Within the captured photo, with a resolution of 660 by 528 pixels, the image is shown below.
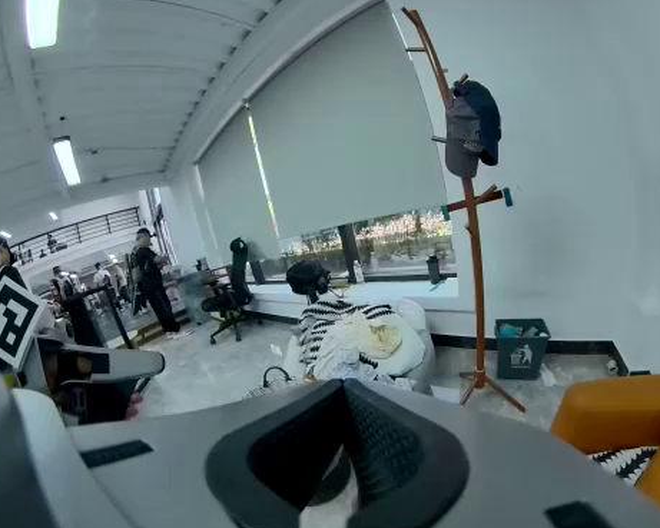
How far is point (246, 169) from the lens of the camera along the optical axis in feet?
7.804

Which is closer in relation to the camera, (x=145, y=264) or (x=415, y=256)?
(x=415, y=256)

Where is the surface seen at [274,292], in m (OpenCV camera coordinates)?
(-0.639, 0.322, 2.428)

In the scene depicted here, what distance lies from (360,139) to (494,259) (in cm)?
120.8

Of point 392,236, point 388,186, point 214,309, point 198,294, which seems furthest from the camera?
point 198,294

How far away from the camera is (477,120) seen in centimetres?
49.4

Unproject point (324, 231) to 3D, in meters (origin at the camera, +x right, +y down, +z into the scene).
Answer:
(-0.057, -0.322, 2.099)

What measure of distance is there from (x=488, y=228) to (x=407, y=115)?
88.7 centimetres

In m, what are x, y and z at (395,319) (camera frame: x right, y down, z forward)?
(0.332, 0.282, 1.040)

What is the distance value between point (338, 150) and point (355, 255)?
34.28 inches

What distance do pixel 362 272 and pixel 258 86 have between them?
218.5 cm

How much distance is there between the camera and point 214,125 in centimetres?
238.8

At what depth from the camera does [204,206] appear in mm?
3301

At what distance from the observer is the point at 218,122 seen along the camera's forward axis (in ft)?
7.686

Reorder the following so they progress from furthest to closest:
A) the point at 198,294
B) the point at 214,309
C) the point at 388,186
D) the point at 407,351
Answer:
1. the point at 198,294
2. the point at 214,309
3. the point at 388,186
4. the point at 407,351

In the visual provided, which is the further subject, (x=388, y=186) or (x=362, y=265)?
(x=362, y=265)

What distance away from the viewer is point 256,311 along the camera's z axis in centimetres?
278.7

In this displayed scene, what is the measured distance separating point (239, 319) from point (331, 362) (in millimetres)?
1962

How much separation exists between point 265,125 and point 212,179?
1.413 meters

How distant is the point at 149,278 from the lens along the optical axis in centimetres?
263.3

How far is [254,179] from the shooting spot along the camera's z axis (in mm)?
2340

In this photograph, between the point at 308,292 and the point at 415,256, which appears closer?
the point at 415,256

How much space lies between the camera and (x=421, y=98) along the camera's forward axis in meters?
1.122
